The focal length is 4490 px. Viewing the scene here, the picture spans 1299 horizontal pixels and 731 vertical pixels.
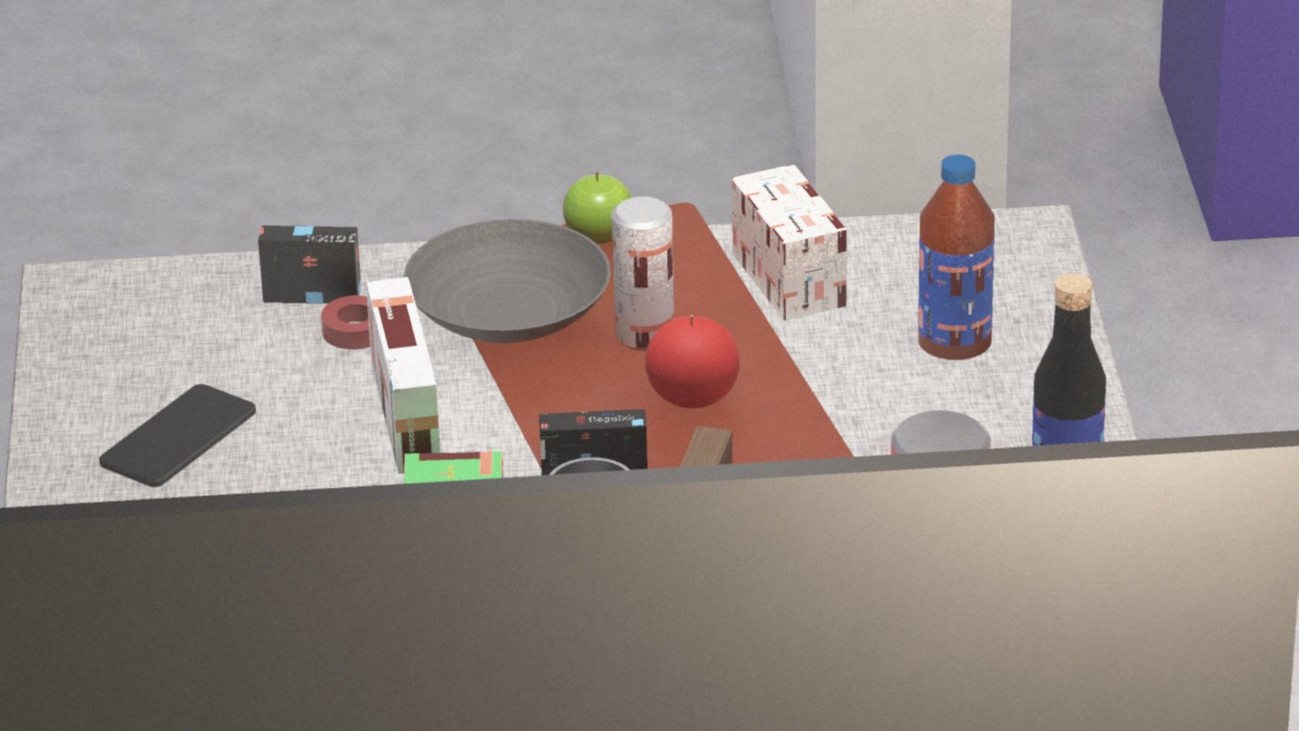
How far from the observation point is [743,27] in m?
6.253

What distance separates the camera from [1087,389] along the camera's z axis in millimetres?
3704

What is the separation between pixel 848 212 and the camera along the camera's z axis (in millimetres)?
5792

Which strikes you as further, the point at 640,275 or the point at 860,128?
the point at 860,128

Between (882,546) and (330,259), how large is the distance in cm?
99.8

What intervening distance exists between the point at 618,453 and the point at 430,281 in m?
0.355

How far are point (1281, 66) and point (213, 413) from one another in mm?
2090

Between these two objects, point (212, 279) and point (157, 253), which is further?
point (157, 253)

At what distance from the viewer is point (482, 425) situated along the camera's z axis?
3.932 metres

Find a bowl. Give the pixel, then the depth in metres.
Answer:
[508, 279], 4.117 metres

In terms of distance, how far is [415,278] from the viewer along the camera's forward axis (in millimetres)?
4070

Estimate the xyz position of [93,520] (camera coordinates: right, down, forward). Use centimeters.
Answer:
(-39.0, 10.9, 315.1)

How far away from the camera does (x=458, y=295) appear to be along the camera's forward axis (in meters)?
4.096

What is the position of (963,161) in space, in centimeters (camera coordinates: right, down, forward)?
(27.5, -17.8, 393.0)

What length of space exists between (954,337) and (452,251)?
0.475 m

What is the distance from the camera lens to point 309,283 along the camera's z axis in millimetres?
4089

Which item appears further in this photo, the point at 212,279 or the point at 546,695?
the point at 212,279

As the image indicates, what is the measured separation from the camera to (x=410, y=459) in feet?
12.603
